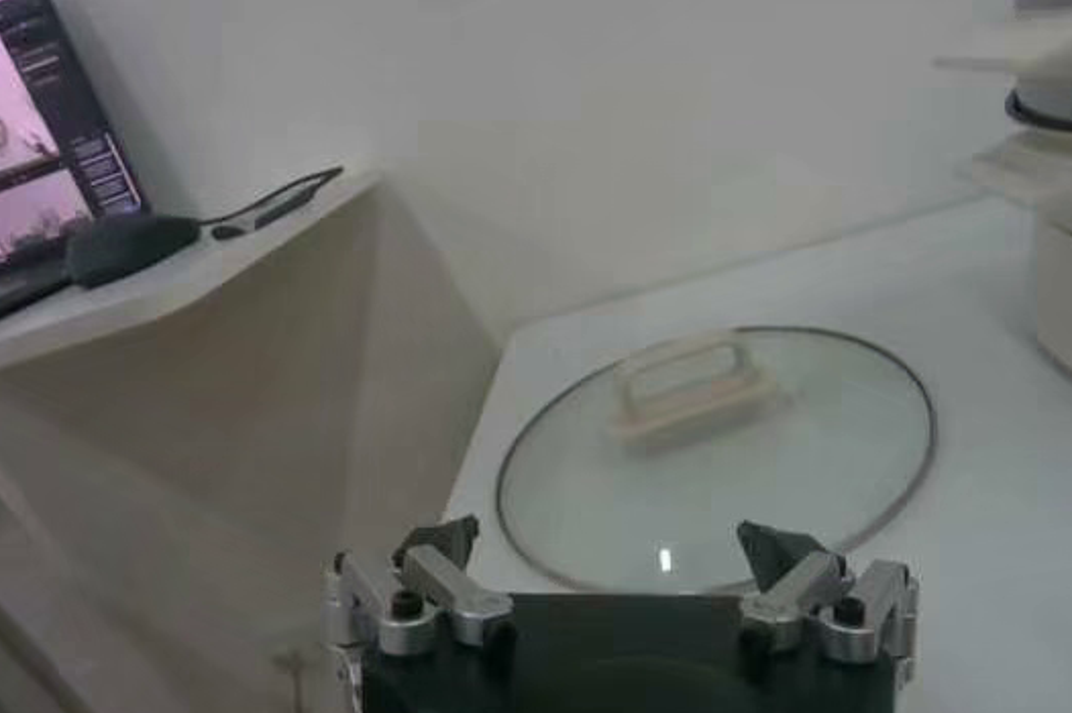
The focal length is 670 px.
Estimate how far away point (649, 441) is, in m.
0.455
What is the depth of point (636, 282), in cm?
70.5
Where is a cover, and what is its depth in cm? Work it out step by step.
Position in the image: (712, 449)
Edge pixels: (509, 545), (916, 377)
Apparent span = √((916 − 509)² + (545 − 377)²) = 440 px
True span ≈ 27.5 cm
Depth = focal length × true span ÷ apparent span = 670 × 27.5 ÷ 440 = 41.9 cm
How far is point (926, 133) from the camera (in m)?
0.622
